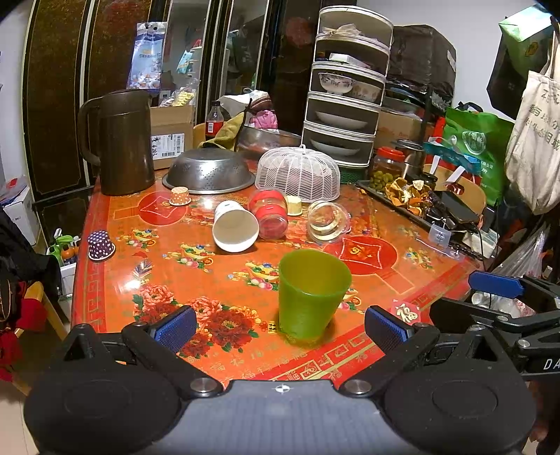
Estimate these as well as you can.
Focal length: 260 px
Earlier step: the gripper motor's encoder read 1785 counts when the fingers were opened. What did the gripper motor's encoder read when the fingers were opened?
The encoder read 1785 counts.
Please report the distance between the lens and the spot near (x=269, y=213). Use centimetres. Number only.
40.8
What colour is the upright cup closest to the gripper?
bright green
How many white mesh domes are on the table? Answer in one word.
One
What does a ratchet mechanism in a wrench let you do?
turn a fastener without repositioning the wrench
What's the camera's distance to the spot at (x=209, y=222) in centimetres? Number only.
46.6
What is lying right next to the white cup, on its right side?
a red cup
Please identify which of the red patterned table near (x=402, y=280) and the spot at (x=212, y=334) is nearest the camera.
spot at (x=212, y=334)
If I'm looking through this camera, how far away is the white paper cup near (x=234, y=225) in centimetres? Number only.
37.8
